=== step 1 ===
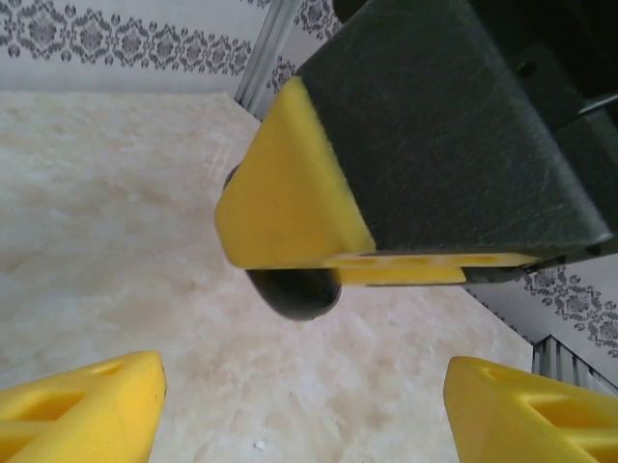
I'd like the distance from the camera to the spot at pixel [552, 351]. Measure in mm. 596 mm
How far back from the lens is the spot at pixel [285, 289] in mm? 94 mm
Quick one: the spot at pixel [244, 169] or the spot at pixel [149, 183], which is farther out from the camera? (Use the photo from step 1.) the spot at pixel [149, 183]
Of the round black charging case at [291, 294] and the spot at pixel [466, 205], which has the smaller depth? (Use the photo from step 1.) the spot at pixel [466, 205]
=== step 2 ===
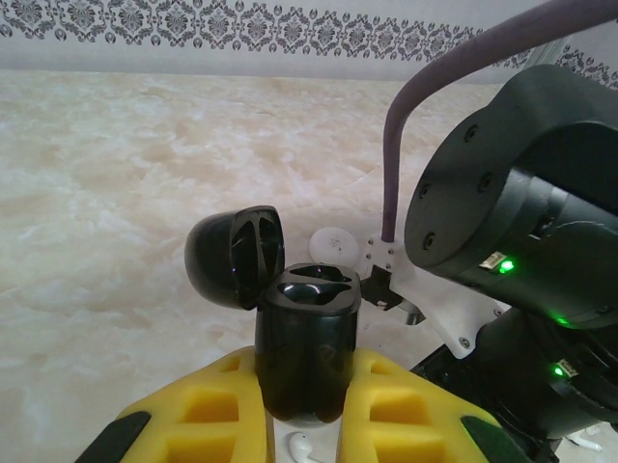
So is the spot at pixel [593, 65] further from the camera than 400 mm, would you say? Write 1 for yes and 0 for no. 1
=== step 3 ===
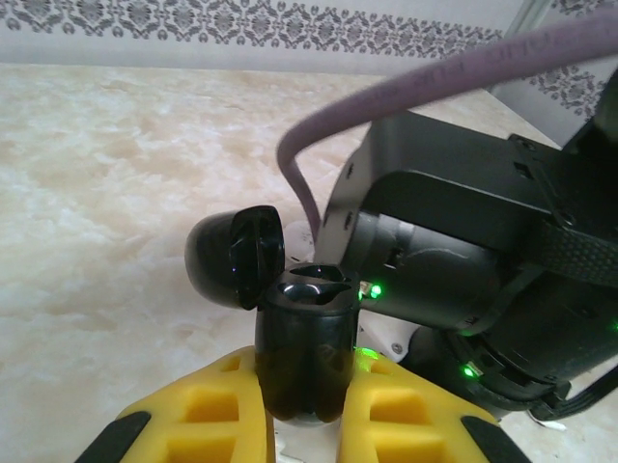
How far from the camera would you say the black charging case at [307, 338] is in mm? 67 mm
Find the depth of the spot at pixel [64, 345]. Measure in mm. 267 mm
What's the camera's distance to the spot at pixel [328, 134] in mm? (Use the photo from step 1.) 65 mm
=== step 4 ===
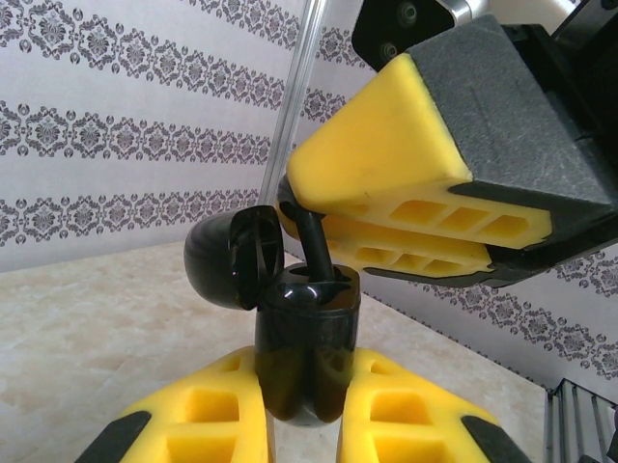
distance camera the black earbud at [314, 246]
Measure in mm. 93 mm
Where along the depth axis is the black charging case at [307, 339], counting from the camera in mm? 67 mm
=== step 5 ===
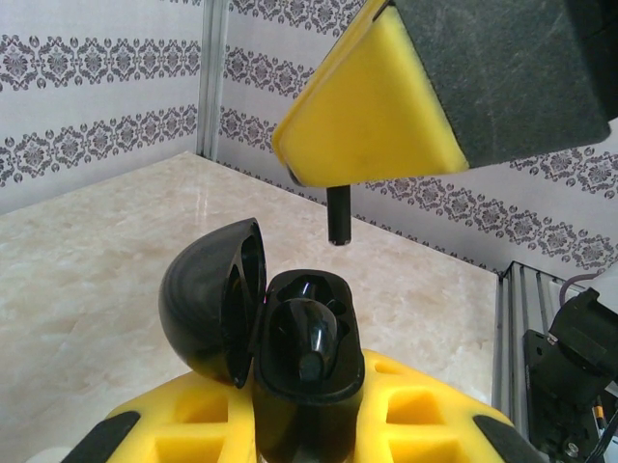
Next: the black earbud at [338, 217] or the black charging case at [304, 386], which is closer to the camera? the black charging case
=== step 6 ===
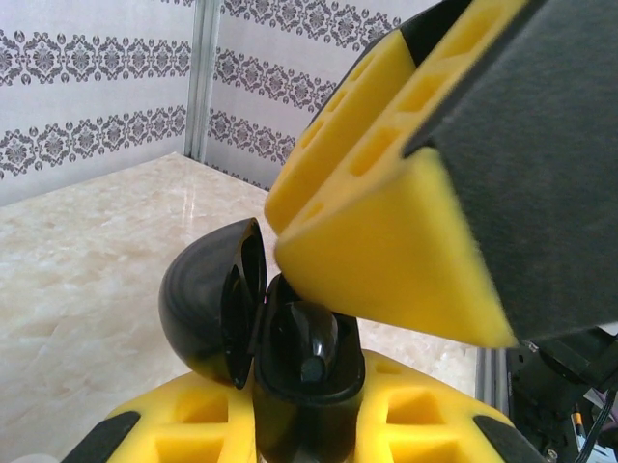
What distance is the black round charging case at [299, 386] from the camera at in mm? 63 mm
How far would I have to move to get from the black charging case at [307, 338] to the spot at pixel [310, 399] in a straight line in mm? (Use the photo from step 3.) 13 mm
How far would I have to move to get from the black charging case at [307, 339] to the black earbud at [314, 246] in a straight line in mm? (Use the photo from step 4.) 30 mm
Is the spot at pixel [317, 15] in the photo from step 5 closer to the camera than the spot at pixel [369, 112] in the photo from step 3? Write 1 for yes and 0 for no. 0
